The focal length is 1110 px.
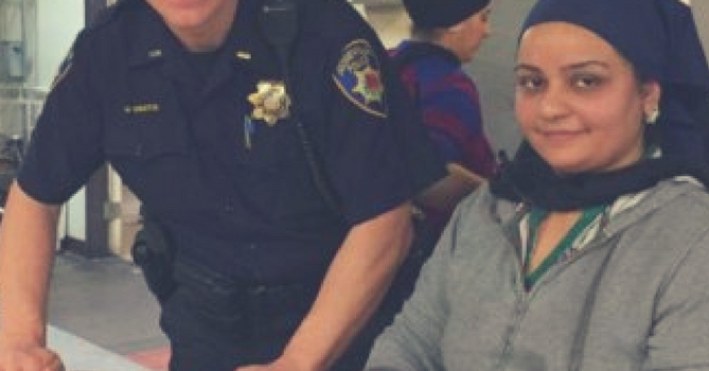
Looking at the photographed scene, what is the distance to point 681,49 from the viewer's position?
140cm

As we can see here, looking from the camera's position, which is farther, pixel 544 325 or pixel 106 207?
pixel 106 207

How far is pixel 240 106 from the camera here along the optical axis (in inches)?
74.8

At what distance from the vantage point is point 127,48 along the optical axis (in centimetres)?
196

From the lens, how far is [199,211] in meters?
1.95

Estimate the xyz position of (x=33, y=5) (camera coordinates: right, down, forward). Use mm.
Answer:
(-1966, -1100, 6753)

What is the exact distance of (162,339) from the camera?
5.00m

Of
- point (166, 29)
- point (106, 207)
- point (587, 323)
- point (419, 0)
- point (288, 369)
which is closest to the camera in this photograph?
point (587, 323)

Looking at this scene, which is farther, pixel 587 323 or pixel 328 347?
pixel 328 347

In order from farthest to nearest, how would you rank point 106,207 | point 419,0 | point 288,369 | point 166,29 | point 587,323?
point 106,207
point 419,0
point 166,29
point 288,369
point 587,323

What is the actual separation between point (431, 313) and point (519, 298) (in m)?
0.17

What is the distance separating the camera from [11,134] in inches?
271

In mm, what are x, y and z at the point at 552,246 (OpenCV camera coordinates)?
(255, 78, 1428)

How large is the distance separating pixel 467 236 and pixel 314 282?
19.5 inches

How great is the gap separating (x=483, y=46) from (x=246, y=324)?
6.71 feet

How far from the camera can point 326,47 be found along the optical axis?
1874 millimetres

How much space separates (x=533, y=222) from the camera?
4.80 ft

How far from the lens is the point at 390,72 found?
1.93 m

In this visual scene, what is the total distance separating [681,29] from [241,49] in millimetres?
777

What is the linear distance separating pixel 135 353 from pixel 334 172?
312 cm

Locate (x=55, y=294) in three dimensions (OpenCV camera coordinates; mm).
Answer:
(-1561, 567, 5771)

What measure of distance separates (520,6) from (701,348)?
250cm

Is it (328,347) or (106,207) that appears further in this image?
(106,207)
